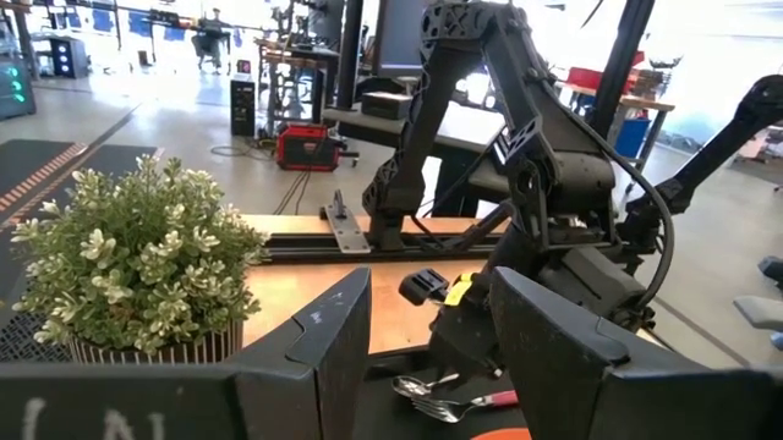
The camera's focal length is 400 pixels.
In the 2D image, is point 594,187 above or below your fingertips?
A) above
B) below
A

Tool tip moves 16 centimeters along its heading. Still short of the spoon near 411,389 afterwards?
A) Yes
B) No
A

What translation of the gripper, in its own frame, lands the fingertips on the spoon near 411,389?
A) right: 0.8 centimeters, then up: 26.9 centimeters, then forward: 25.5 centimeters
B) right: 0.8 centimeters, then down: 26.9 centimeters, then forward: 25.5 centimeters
B

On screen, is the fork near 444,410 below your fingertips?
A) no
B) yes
B

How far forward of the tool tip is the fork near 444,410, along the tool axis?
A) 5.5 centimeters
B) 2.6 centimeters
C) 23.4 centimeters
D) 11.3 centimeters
C

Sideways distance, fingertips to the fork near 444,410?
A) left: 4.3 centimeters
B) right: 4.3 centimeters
B

